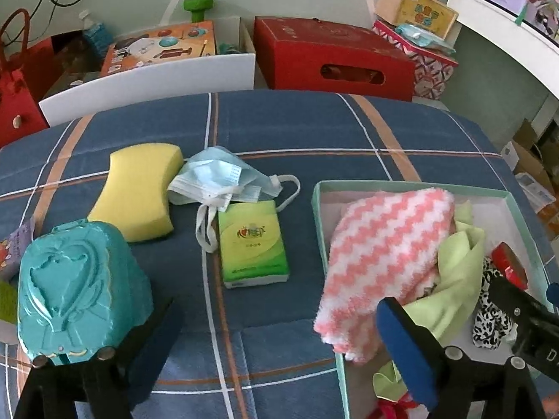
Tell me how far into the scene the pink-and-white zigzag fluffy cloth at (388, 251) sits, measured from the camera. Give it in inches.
6.8 inches

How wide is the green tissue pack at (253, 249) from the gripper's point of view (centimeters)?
4.7 centimeters

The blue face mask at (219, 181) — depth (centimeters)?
20.6 centimeters

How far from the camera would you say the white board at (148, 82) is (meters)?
0.329 meters

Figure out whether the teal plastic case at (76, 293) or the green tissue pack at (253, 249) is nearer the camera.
the teal plastic case

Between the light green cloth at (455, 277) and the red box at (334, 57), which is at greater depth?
the red box

